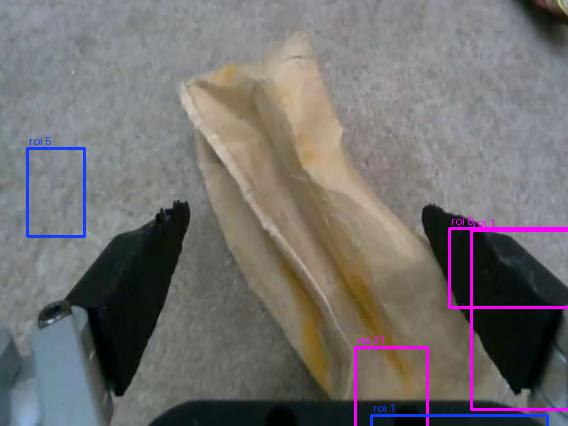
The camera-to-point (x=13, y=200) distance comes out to 0.152 metres.
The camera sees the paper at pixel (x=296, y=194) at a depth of 0.124 metres.
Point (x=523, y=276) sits 0.078 metres from the camera.
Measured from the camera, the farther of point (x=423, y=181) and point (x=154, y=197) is point (x=423, y=181).
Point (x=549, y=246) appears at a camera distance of 0.190 metres.
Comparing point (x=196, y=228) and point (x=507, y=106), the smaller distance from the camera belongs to point (x=196, y=228).
